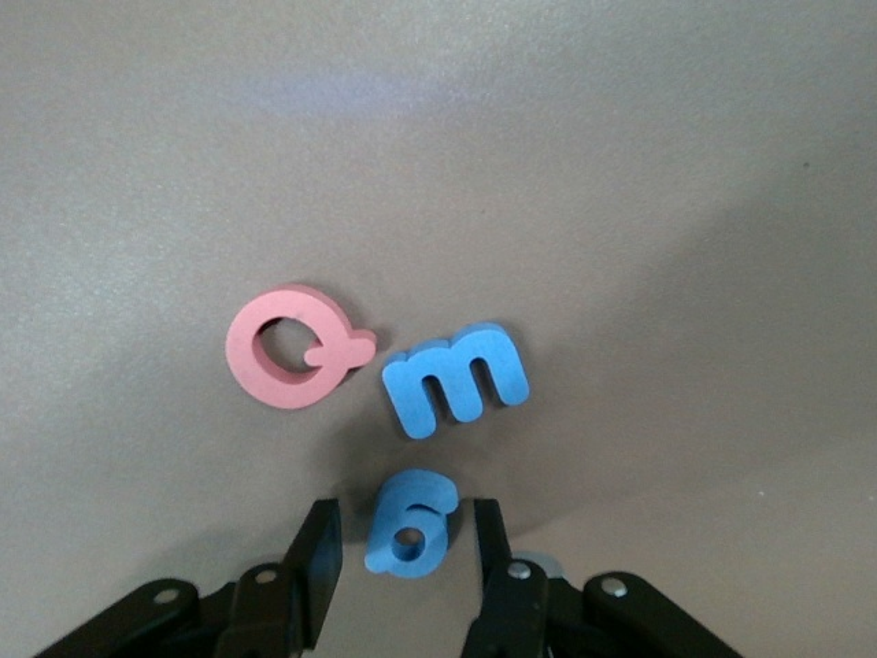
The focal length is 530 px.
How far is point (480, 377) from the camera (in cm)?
15.2
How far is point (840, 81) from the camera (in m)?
0.135
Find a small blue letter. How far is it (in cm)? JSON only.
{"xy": [409, 522], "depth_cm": 15.6}
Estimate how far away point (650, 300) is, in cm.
14.9
